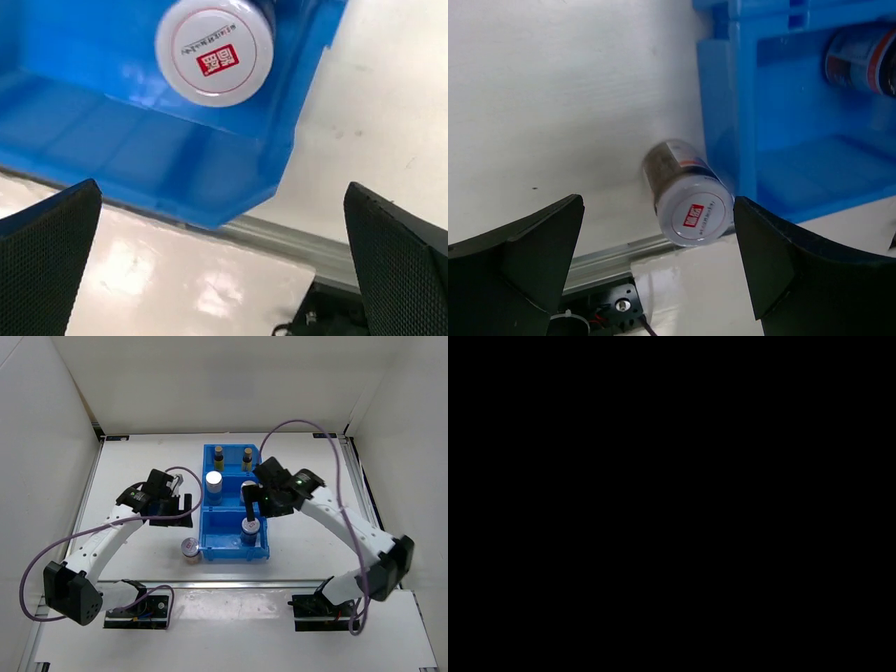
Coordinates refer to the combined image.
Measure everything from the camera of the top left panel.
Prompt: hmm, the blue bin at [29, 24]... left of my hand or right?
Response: left

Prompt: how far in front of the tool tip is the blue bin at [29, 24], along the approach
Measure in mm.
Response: 191

